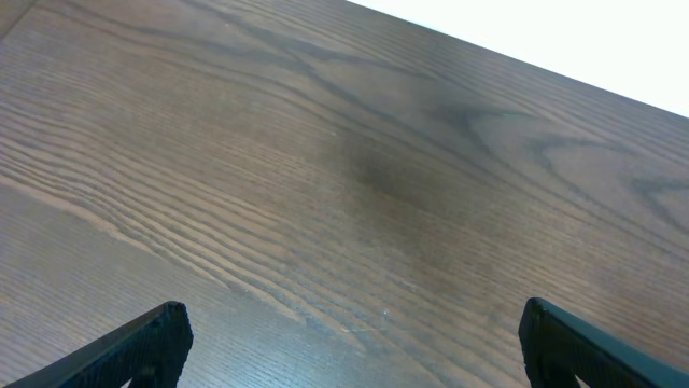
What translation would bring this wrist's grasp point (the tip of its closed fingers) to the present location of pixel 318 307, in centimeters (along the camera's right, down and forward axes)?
(-2.5, 6.8, 21.9)

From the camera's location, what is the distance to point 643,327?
31.2 cm

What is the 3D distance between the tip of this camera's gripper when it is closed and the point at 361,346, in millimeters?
232

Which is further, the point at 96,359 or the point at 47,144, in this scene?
the point at 47,144

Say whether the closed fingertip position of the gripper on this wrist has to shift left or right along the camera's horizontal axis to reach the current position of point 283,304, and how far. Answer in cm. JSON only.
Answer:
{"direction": "left", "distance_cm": 5.6}

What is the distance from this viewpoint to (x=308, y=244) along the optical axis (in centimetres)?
33.0

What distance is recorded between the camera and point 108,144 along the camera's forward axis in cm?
35.7

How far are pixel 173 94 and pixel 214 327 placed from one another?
24.5 centimetres

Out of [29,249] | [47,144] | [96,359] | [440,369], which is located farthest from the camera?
[47,144]

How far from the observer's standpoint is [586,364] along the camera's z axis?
2.70 inches

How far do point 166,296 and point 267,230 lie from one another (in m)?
0.108

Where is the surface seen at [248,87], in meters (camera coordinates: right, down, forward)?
(-0.107, -0.115, 0.377)

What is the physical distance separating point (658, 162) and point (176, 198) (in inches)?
19.32

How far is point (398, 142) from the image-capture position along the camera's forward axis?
361mm

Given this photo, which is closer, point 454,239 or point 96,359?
point 96,359

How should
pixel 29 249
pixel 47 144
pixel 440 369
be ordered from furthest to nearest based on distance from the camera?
pixel 47 144 > pixel 29 249 > pixel 440 369

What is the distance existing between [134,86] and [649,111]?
55.9 cm

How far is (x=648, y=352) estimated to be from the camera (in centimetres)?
30.6

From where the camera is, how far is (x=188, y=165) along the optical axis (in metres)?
0.351

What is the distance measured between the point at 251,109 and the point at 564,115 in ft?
1.097

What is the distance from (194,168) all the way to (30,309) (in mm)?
188

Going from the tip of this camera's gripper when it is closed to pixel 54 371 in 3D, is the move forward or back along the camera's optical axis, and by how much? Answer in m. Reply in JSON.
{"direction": "back", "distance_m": 0.035}

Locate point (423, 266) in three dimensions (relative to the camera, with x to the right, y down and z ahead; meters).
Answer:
(0.071, 0.067, 0.325)

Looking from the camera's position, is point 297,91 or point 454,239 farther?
point 297,91

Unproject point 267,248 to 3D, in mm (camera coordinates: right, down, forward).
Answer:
(-75, 50, 328)

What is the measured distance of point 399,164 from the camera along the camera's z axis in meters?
0.354

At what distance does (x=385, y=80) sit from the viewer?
381 mm
